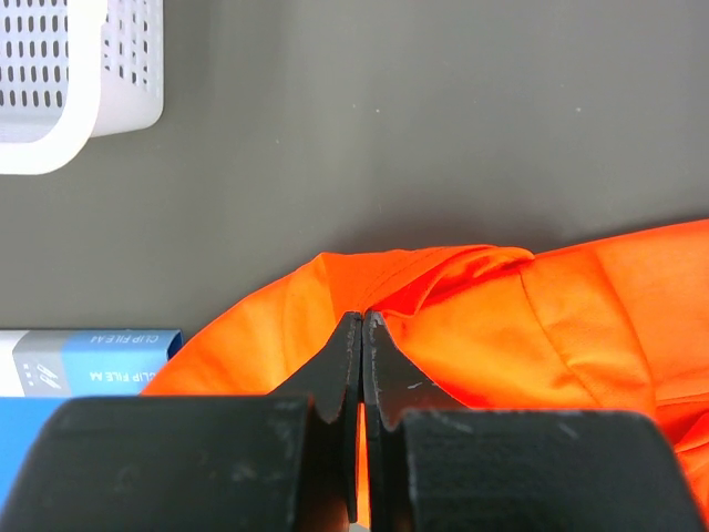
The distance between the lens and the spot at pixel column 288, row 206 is 27.5 cm.
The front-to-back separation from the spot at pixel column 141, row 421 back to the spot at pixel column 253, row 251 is 25.0 cm.
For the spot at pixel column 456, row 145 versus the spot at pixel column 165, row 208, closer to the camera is the spot at pixel column 456, row 145.
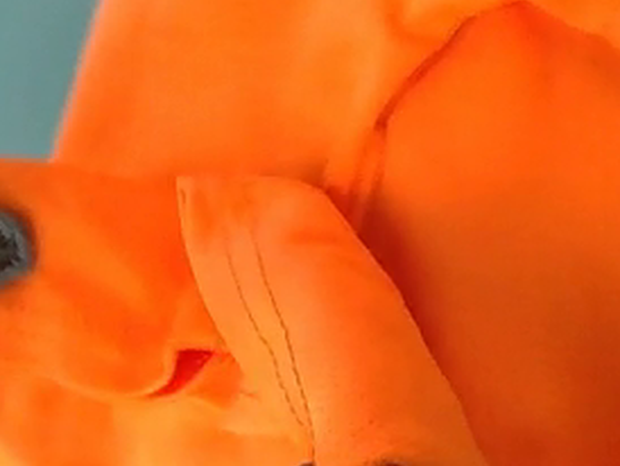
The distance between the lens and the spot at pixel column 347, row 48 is 21.4 cm.
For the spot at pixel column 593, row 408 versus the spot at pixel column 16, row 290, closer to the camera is the spot at pixel column 593, row 408.
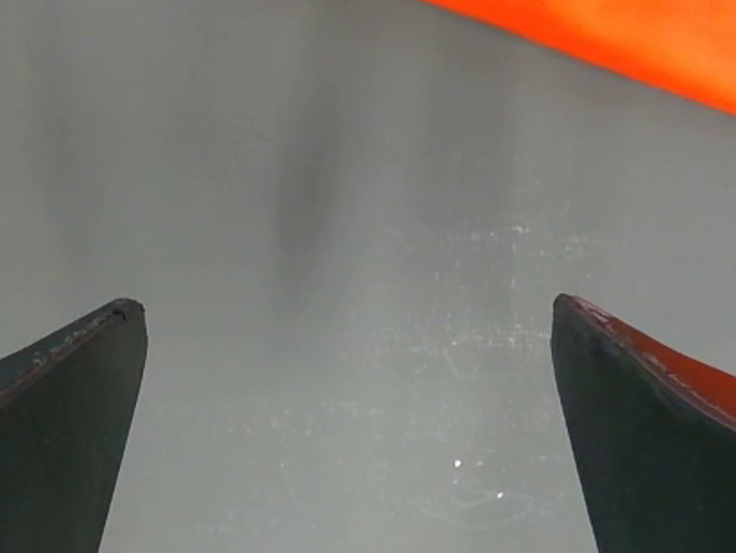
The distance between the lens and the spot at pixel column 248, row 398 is 24.1 cm.
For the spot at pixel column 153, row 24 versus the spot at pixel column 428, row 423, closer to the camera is the spot at pixel column 153, row 24.
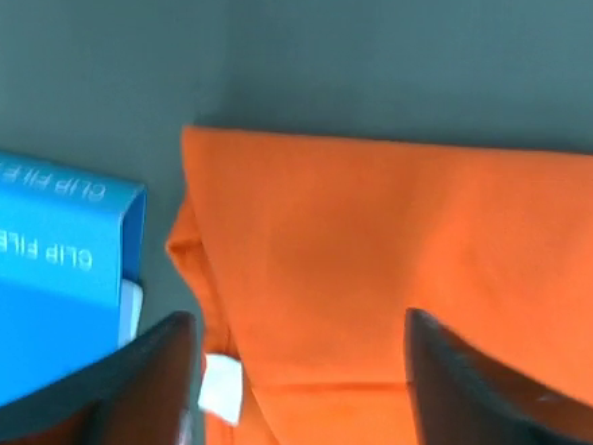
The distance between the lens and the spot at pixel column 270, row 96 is 18.7 cm.
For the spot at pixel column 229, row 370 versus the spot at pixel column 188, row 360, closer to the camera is the spot at pixel column 188, row 360.
